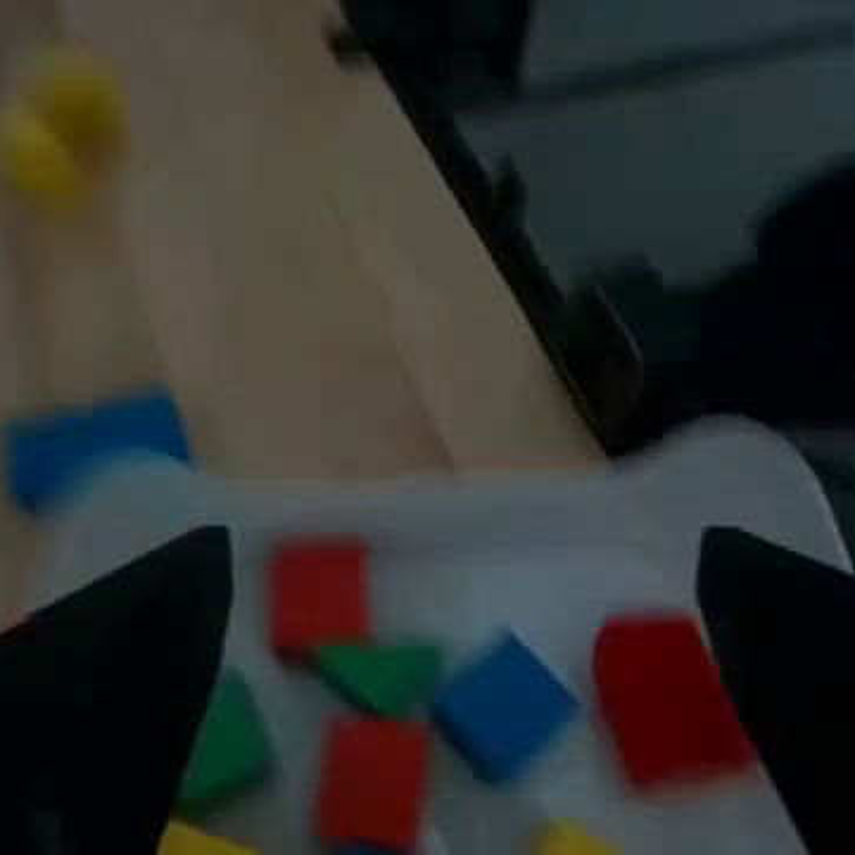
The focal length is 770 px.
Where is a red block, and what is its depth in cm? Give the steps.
Location: (378, 749)
Edge pixels: (323, 777), (422, 789)
Apparent size = √((422 - 323)² + (789 - 777)²) = 100 px
Actual size ≈ 2.6 cm
Depth = focal length × actual size / apparent size = 770 × 2.6 / 100 = 20.0 cm
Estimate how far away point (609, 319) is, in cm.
26.2
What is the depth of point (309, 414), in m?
0.293
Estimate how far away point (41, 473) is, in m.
0.258
